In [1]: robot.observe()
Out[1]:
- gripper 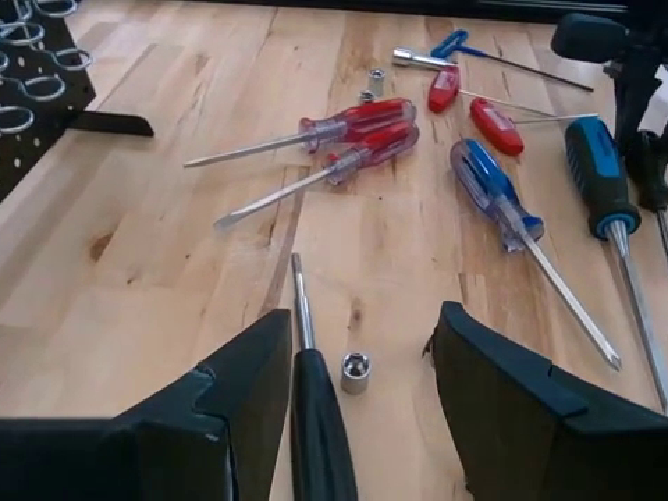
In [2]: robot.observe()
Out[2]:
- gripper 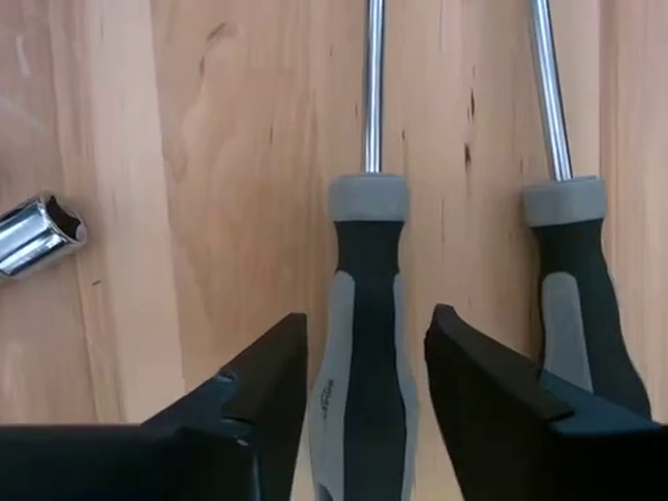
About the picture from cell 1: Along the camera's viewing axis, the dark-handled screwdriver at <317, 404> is 0.23 metres out.
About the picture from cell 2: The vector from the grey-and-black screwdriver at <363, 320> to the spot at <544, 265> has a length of 0.05 metres.
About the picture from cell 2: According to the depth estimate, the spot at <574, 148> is 0.14 metres from the camera.
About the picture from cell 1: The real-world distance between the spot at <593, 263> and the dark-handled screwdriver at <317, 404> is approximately 0.22 metres.
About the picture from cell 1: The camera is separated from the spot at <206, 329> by 0.28 metres.
